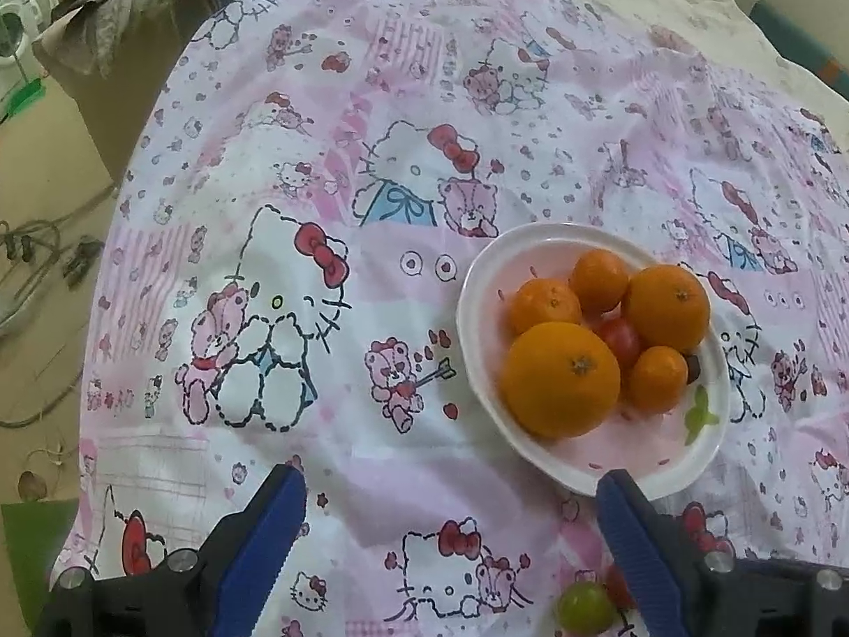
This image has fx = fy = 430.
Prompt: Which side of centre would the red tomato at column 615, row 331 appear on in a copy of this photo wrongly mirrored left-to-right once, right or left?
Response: Left.

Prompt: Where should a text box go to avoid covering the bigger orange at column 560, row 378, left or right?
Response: Left.

